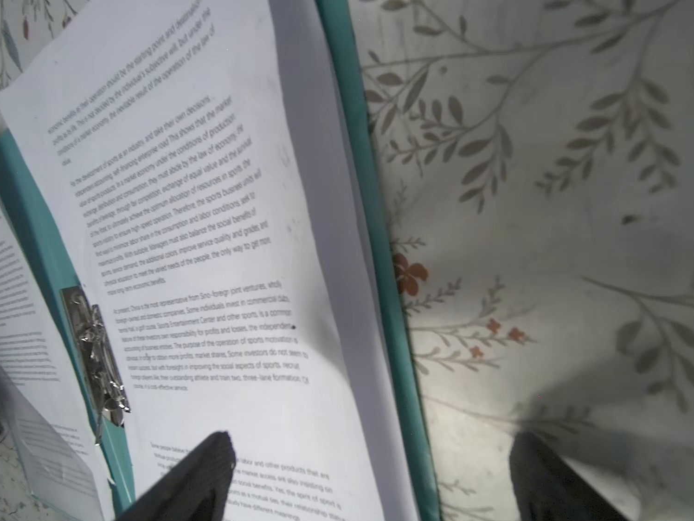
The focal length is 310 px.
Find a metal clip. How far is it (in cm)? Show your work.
Location: (95, 347)
Edges: (79, 287), (112, 424)
Apparent size = √((112 - 79)² + (424 - 287)²) = 141 px
True size ≈ 9.4 cm
Depth = focal length × true size / apparent size = 310 × 9.4 / 141 = 20.7 cm
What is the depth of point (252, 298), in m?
0.136
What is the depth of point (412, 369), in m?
0.112
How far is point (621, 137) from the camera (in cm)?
7.5
